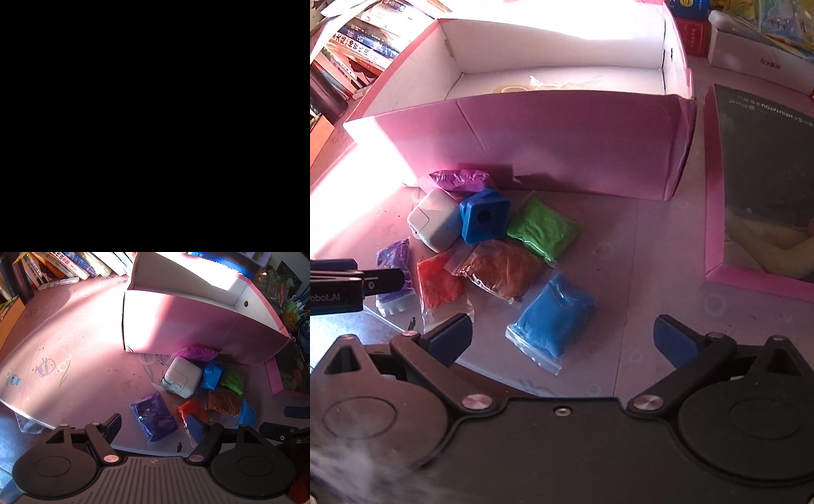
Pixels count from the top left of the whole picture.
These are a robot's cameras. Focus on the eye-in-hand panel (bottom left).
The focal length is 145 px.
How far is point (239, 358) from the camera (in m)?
0.23
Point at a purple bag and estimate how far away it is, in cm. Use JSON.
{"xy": [155, 418], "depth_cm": 17.1}
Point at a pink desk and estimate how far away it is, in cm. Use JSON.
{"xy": [77, 353], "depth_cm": 20.3}
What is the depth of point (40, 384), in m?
0.17
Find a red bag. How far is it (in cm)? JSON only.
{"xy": [191, 407], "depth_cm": 18.6}
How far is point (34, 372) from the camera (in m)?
0.18
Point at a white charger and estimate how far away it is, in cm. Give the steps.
Position in the image: (182, 377)
Edges: (173, 393), (190, 362)
Span in the image = √((190 - 173)² + (393 - 362)²) = 35 px
Actual span ≈ 4.9 cm
Distance from the camera = focal length × actual span / span in the image = 145 × 4.9 / 35 = 20.3 cm
